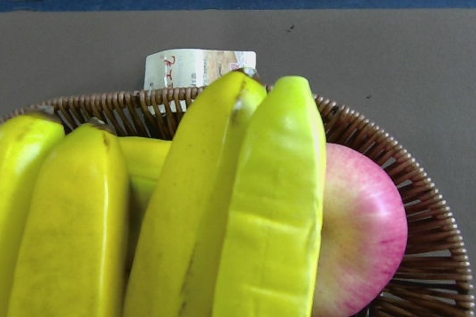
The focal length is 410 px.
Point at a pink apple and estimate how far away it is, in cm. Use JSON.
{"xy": [364, 221], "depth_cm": 16.7}
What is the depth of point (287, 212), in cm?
14.0
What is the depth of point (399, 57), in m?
0.25
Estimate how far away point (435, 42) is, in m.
0.25
